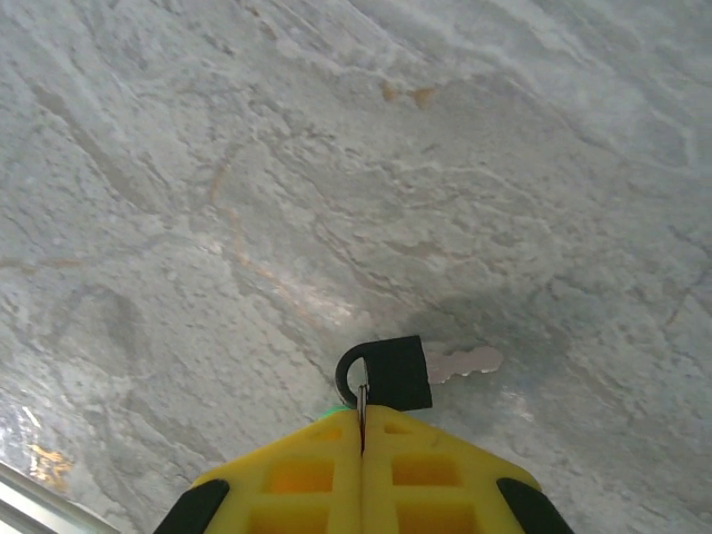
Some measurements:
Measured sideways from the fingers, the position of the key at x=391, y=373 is 0.3 inches to the right.
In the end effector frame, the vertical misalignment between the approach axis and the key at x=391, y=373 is 0.1 inches up.
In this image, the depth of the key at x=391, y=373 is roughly 4.2 inches.
